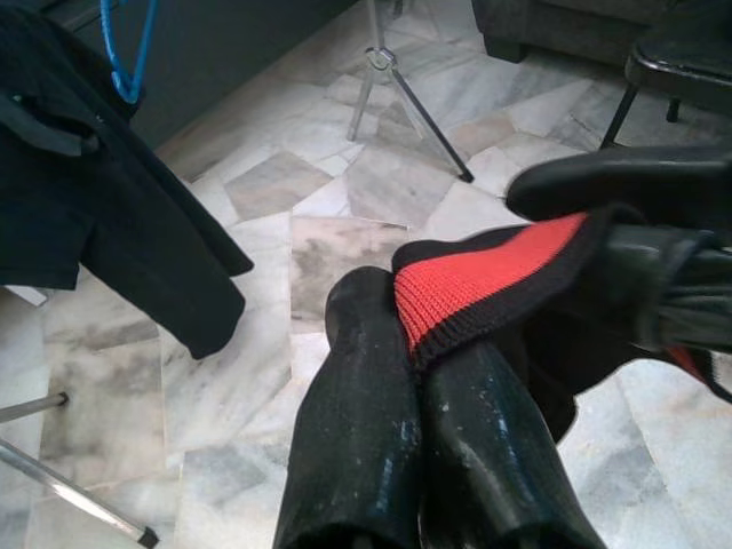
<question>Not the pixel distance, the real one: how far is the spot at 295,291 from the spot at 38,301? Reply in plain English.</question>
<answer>About 72.4 cm, straight-line.</answer>
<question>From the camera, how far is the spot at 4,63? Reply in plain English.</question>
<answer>Approximately 51.5 cm.</answer>
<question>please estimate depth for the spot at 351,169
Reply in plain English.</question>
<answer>About 129.6 cm from the camera.</answer>
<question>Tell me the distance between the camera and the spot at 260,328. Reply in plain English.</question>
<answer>105.3 cm.</answer>
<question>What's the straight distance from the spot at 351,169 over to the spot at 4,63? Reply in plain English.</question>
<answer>86.5 cm</answer>
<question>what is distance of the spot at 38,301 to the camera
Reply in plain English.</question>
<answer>121.8 cm.</answer>
